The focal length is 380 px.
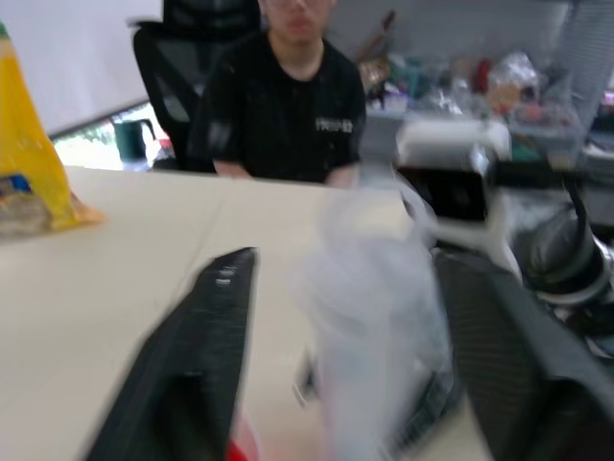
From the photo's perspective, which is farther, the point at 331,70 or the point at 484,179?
the point at 331,70

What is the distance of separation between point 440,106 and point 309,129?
2.374ft

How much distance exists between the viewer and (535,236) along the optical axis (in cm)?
26.6

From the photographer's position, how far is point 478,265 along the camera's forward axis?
0.08 metres

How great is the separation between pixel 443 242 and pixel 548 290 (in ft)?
0.57

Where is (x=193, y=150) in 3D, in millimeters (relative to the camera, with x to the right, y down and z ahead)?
(-281, -211, 946)

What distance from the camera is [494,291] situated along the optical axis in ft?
0.24

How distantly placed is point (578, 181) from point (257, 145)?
0.86m

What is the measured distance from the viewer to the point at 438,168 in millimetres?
165

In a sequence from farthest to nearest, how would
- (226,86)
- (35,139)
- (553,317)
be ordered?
(226,86) > (35,139) > (553,317)

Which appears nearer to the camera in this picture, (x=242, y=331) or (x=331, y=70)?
(x=242, y=331)

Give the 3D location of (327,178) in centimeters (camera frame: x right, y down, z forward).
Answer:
(6.3, -15.9, 107.6)

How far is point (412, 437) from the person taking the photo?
132 millimetres

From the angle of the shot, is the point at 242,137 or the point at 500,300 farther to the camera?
the point at 242,137

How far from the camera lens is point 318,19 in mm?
812

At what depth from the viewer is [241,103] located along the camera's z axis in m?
0.90

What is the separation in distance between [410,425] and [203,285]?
9.5 cm

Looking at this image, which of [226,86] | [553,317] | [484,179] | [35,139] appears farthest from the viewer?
[226,86]

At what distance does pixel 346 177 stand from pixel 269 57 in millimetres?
391

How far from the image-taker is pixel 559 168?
0.492 ft

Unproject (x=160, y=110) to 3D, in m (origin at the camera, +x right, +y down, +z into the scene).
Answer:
(-0.431, -0.368, 1.118)

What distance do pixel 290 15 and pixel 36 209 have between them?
62.5 centimetres

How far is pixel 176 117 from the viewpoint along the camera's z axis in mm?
1154
